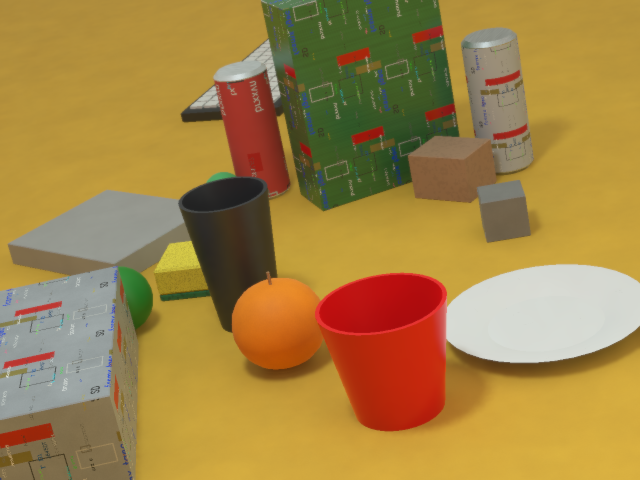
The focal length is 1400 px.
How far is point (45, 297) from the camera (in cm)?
110.2
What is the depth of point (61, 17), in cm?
237.8
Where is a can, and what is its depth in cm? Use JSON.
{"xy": [252, 124], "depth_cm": 137.5}
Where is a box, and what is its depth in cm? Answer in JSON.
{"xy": [103, 235], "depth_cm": 134.4}
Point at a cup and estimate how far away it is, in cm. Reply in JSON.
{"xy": [230, 237], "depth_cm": 110.3}
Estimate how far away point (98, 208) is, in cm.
141.5
